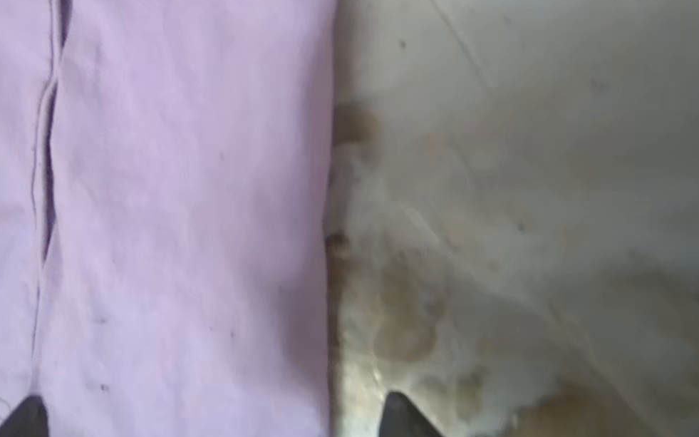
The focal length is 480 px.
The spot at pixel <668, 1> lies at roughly 10.9 cm from the camera.
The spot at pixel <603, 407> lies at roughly 12.2 cm from the camera.
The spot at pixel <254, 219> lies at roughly 13.5 cm from the camera.
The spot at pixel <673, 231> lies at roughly 11.5 cm from the camera.
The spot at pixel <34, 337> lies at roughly 16.3 cm from the camera.
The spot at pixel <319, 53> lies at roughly 12.6 cm from the camera.
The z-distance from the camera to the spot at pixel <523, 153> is 12.0 cm.
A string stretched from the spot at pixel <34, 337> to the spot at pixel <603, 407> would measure 17.1 cm.
